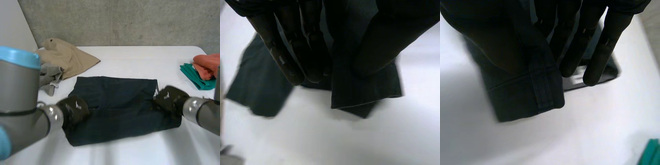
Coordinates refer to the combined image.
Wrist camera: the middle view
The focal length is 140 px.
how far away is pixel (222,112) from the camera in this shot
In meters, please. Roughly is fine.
Approximately 0.34 meters
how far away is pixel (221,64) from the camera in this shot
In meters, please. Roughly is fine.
Approximately 0.44 meters
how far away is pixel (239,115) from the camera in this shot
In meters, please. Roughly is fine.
Approximately 0.32 meters
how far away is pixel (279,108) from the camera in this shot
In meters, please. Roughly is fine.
Approximately 0.30 meters
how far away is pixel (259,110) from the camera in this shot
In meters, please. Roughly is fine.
Approximately 0.30 meters
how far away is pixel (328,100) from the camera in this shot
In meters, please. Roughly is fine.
Approximately 0.28 meters
